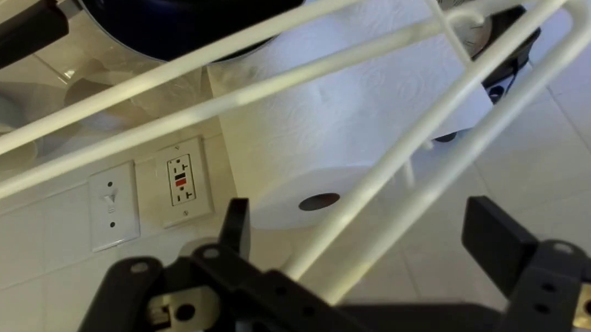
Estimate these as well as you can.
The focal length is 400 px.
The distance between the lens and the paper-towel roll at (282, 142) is 35.8 cm.
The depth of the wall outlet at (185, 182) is 53.3 cm.
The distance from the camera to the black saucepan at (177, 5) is 40.4 cm.
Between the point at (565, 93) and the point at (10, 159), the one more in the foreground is the point at (565, 93).
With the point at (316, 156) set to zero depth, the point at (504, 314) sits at -26.1 cm.
